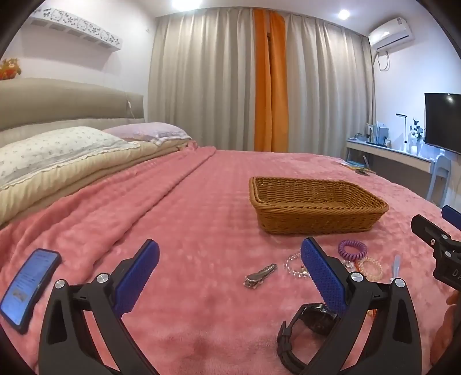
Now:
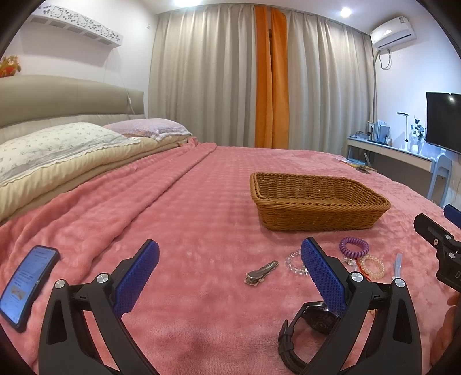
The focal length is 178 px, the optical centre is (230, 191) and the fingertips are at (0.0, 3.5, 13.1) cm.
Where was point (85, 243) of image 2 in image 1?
[86, 247]
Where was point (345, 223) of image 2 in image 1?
[344, 226]
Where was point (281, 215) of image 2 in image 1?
[279, 219]
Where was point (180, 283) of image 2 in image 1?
[180, 286]
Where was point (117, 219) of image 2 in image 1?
[118, 223]
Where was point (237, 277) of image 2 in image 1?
[237, 281]
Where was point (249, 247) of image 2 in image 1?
[248, 251]
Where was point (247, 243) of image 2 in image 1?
[246, 246]
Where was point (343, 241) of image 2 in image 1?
[342, 243]
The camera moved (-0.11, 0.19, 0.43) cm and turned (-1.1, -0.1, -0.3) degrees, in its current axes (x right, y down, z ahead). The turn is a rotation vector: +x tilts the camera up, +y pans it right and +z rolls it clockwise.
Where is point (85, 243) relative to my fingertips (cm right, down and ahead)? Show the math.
Match in image 1: (86, 247)
Lens distortion: too large to triangulate
Estimated depth ≈ 19.4 cm
Right of the camera ≈ -22.1 cm
Down from the camera ≈ 8.0 cm
Offset = (right, down, depth) − fingertips = (-22.1, 8.0, 19.4) − (0.0, 3.5, 13.1) = (-22.1, 4.5, 6.3) cm
Between the fingers? no
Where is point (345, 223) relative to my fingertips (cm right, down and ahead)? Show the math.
Match in image 1: (344, 226)
Lens distortion: too large to triangulate
Estimated depth ≈ 27.4 cm
Right of the camera ≈ 21.2 cm
Down from the camera ≈ 6.0 cm
Offset = (right, down, depth) − fingertips = (21.2, 6.0, 27.4) − (0.0, 3.5, 13.1) = (21.2, 2.5, 14.3) cm
Between the fingers? no
